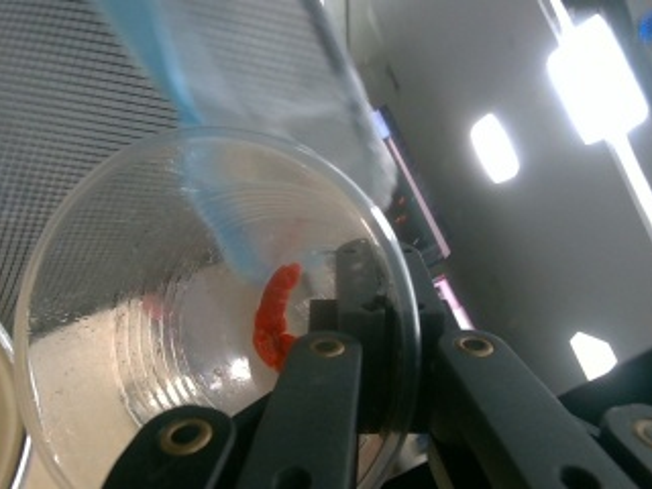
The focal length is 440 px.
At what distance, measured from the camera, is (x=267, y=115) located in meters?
0.172

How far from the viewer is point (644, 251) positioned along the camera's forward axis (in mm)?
1652

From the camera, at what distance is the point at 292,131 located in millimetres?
179

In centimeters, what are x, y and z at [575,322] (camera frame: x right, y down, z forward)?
(118.3, 37.2, 207.3)

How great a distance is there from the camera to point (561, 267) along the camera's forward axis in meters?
2.001

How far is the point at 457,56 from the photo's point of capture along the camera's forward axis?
1.926 meters

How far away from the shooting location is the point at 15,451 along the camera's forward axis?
0.119 metres

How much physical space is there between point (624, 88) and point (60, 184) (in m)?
1.729

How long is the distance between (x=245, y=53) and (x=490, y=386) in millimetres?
144

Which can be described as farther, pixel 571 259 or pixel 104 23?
pixel 571 259

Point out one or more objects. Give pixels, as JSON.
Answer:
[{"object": "red scrap", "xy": [272, 314]}, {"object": "cup", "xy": [153, 337]}]

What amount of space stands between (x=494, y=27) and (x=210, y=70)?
188.6cm

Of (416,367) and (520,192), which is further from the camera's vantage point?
(520,192)

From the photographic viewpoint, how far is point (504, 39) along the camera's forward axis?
170.6cm

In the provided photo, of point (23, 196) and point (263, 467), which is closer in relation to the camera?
point (263, 467)

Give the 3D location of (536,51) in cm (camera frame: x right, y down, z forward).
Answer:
(78.3, -71.5, 162.3)

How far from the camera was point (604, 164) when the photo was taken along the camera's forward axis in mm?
1618

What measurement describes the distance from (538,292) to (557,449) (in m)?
2.372
